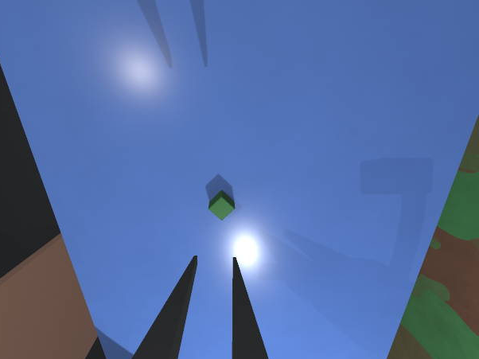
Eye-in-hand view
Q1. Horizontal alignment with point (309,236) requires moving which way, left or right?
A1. right

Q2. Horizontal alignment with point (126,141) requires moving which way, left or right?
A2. left

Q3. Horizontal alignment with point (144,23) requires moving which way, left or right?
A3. left

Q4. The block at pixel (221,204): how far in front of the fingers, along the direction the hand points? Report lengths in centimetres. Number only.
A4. 9.9

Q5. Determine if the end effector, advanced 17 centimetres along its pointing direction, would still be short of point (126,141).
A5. No

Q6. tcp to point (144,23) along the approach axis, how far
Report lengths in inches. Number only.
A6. 4.7

